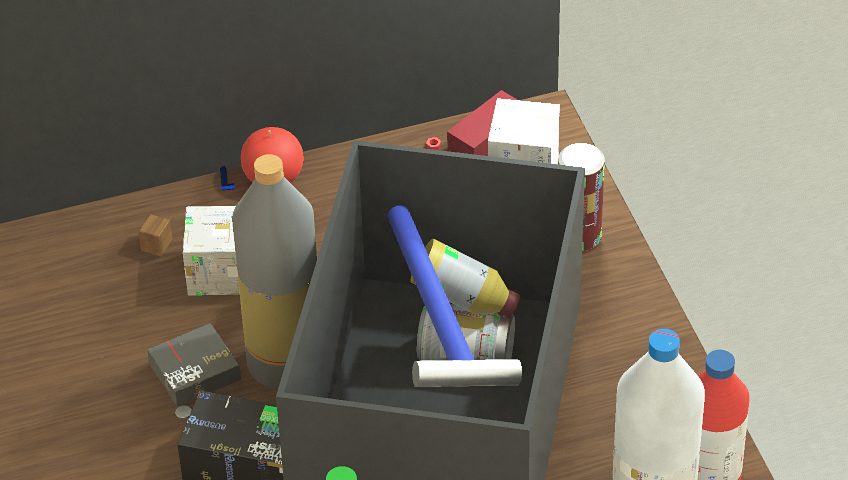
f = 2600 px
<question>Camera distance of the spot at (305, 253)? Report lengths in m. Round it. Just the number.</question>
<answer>2.8</answer>
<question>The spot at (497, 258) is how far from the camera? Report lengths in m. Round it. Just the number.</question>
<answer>3.0</answer>
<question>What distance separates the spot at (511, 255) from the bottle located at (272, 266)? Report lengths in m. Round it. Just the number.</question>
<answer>0.3</answer>
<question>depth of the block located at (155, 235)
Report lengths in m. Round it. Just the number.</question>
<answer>3.1</answer>
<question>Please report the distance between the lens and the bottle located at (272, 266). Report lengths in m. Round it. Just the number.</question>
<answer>2.8</answer>
